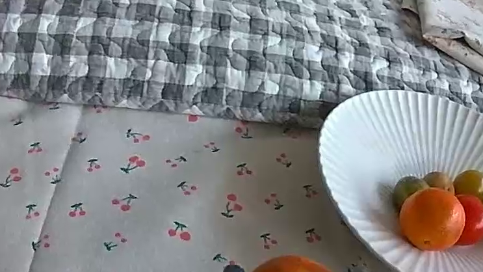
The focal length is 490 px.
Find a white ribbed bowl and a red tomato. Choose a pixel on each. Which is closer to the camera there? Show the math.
White ribbed bowl: at (378, 138), depth ≈ 37.6 cm
Red tomato: at (476, 226), depth ≈ 32.4 cm
Comparison: 32.4 < 37.6
Closer: red tomato
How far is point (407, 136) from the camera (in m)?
0.391
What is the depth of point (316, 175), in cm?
36.0
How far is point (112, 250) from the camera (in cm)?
27.2
